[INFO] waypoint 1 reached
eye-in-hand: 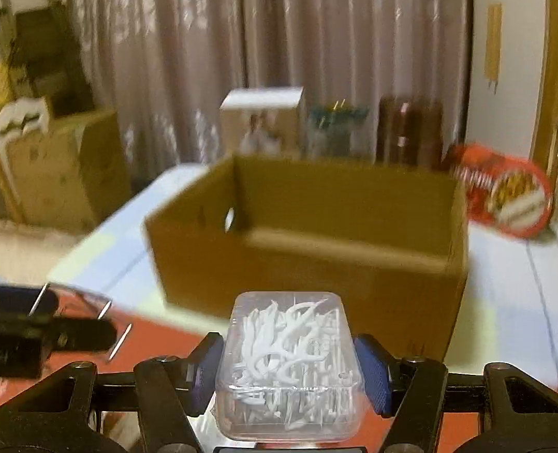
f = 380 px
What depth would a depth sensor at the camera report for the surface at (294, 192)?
About 56.5 cm.
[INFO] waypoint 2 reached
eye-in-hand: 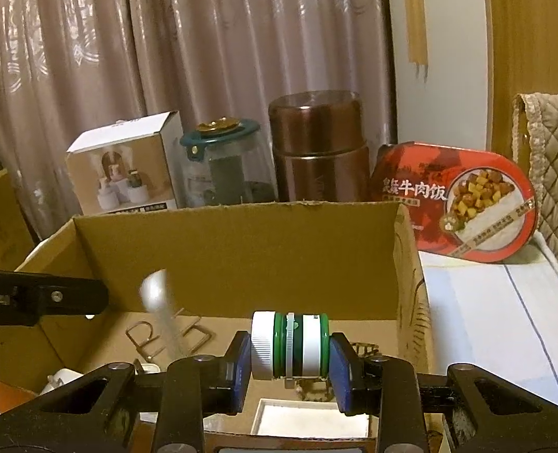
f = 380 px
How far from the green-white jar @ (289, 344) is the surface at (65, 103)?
About 164.3 cm.
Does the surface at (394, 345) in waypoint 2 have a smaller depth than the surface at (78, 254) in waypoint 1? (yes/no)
Yes.
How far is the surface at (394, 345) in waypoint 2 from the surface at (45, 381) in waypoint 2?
About 33.8 cm.
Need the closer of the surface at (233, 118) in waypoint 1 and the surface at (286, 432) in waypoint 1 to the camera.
The surface at (286, 432) in waypoint 1.
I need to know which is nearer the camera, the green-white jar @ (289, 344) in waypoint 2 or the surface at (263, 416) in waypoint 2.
The green-white jar @ (289, 344) in waypoint 2.
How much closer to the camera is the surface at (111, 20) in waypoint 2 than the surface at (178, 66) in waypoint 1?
41.3 cm.
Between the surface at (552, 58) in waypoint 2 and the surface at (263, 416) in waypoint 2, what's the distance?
About 57.9 cm.
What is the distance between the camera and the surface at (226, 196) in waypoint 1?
About 57.2 cm.
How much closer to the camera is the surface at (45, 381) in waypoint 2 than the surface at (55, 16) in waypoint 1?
126.9 cm.
